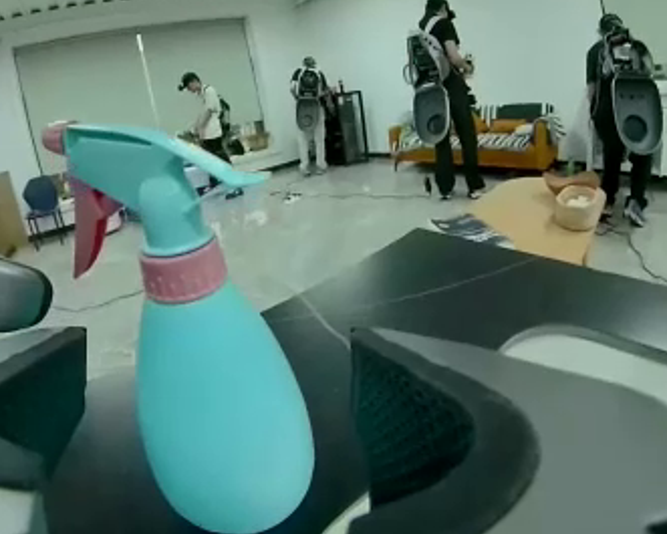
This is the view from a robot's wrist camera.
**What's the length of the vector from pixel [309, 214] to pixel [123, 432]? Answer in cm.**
259

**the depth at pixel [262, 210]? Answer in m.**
2.92

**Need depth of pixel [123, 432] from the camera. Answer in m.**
0.18

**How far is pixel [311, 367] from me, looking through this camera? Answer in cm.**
25

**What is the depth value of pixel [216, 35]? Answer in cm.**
337

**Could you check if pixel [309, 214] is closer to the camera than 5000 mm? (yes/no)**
Yes

